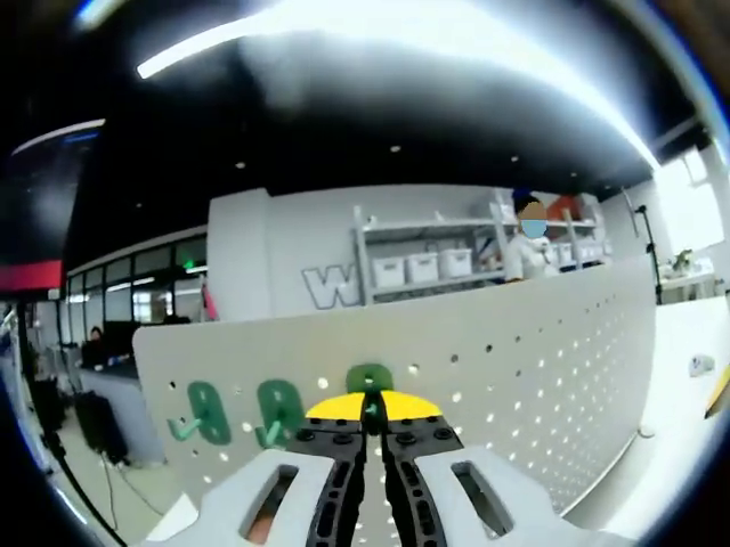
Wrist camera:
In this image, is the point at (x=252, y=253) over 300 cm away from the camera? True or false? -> false
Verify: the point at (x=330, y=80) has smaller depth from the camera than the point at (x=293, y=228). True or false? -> true
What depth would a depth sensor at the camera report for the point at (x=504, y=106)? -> approx. 160 cm
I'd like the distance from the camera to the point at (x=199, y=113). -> approx. 123 cm
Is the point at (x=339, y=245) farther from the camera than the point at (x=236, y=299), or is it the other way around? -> the point at (x=339, y=245)
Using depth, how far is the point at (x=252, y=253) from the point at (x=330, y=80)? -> approx. 187 cm
